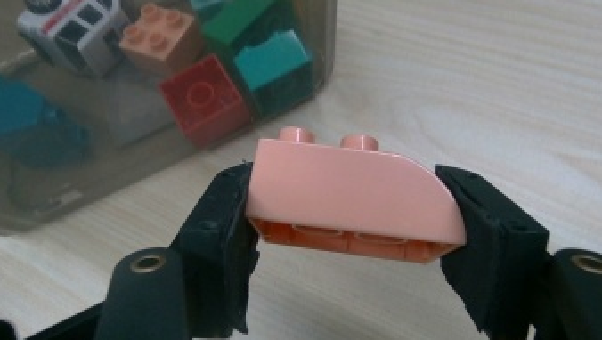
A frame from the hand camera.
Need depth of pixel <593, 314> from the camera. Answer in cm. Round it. ~5 cm.
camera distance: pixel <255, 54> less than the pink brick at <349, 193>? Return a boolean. False
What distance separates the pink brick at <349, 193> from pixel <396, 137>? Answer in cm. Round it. ~11 cm.
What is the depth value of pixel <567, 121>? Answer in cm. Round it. ~18 cm.
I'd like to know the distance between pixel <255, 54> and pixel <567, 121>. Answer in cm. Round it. ~15 cm.
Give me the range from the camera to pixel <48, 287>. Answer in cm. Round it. ~18 cm.
